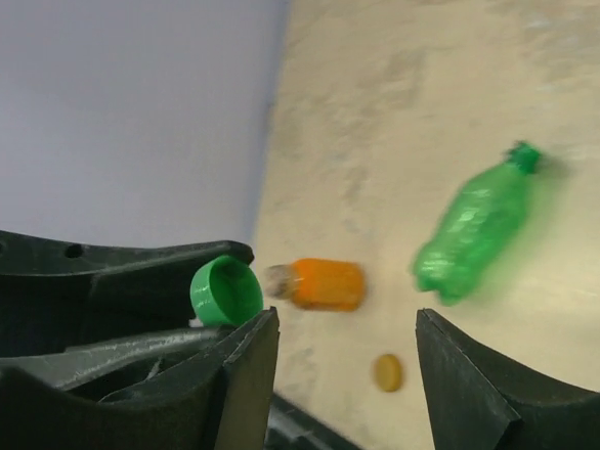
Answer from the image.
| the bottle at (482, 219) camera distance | 38 centimetres |
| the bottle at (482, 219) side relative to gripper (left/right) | Right |
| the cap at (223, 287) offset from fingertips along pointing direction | 3 centimetres |
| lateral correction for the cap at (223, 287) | Left |
